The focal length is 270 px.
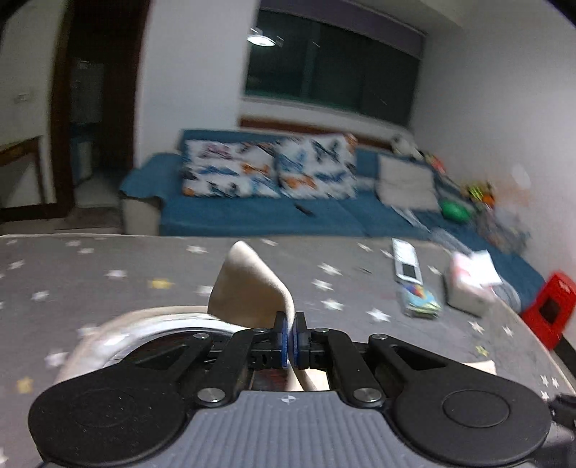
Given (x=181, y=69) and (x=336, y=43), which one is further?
(x=336, y=43)

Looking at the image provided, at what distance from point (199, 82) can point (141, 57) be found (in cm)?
52.1

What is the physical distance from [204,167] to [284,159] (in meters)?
0.555

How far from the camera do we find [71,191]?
1826mm

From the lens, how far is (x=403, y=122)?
2.770 meters

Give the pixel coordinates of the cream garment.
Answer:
[248, 288]

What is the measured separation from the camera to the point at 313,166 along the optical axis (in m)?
1.842

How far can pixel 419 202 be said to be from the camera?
204.6cm

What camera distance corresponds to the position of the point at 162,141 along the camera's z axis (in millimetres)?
1711

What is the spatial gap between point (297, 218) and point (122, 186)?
92.0 centimetres

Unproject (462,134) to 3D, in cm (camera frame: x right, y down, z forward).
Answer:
(170.9, -117.1, 205.3)

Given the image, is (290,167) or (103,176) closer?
(290,167)

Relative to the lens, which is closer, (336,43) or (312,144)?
(312,144)

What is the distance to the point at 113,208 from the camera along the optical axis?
1944 millimetres

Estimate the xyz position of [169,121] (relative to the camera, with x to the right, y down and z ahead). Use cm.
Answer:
(-88.5, -96.4, 165.4)

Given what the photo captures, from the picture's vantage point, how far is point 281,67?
7.234ft

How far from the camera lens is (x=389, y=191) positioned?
6.715ft

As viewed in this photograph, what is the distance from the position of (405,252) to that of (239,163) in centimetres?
141.3
